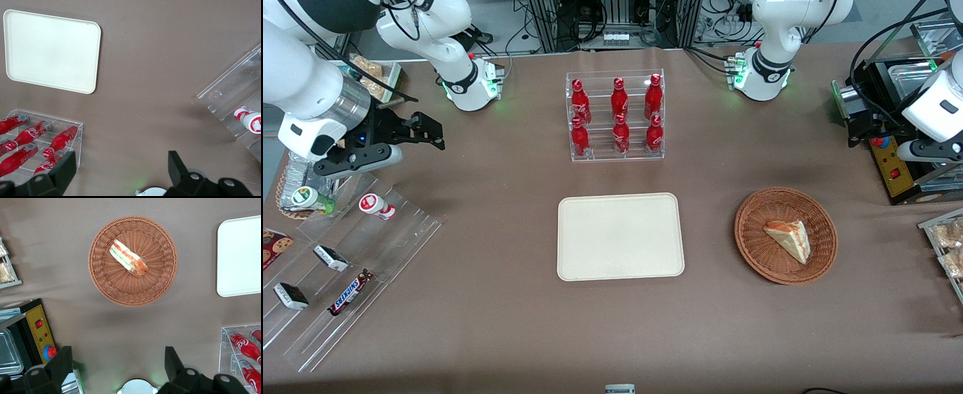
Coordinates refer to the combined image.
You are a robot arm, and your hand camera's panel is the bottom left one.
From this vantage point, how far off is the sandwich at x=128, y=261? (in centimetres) 44.8 centimetres.
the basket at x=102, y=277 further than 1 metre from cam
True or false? False.
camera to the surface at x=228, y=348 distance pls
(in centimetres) 65.7 centimetres.
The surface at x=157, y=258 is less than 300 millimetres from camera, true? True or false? False.
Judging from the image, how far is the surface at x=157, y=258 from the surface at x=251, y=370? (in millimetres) 495 millimetres.
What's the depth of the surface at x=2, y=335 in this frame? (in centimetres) 52.5 centimetres.
